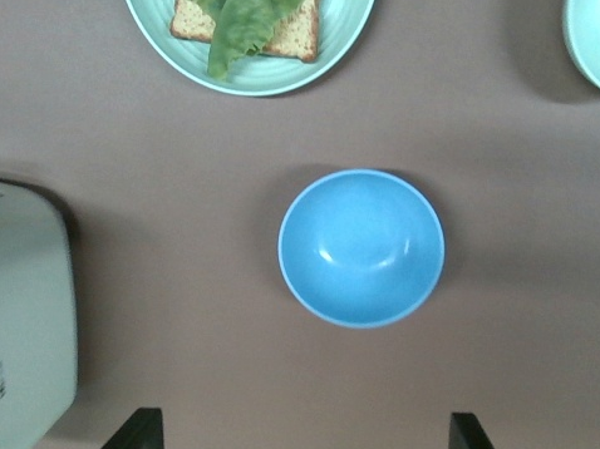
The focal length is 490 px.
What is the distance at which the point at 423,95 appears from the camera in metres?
0.41

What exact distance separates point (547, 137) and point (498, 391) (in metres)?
0.25

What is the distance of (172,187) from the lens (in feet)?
1.50

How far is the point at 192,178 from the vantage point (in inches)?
17.82

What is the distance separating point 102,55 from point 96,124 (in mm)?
59

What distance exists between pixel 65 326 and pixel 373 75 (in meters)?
0.36

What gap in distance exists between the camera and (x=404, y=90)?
0.41 metres

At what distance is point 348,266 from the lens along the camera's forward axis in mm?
443

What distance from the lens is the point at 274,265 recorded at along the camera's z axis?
0.47 m

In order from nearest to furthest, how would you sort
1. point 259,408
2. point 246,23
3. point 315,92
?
point 246,23 < point 315,92 < point 259,408

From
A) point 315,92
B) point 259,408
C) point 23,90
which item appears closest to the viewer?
point 315,92

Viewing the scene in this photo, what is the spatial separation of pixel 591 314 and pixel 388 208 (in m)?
0.22

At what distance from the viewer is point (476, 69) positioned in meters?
0.40

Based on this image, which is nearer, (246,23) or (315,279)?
(246,23)

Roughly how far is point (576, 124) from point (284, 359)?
13.62 inches

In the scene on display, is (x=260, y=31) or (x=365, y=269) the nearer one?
(x=260, y=31)

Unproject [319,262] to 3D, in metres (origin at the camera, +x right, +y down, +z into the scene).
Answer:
(0.018, 0.035, 0.439)

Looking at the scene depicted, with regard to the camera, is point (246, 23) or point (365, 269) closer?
point (246, 23)

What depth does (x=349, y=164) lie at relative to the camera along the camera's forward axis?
0.43 meters

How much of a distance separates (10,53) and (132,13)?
0.12 meters

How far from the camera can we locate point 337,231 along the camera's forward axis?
434 millimetres

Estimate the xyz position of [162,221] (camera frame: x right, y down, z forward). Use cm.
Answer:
(-12.8, -0.2, 46.7)

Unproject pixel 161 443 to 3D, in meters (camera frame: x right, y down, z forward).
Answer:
(-0.043, 0.067, 0.149)
